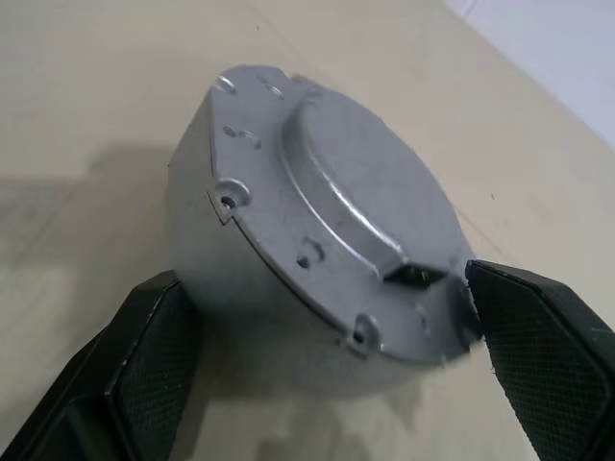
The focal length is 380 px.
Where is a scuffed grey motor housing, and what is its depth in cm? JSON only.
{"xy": [317, 239], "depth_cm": 7.4}
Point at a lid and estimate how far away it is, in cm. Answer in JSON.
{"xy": [333, 201], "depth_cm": 7.8}
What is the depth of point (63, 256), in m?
0.101
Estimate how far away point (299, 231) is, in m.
0.072
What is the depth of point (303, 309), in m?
0.065
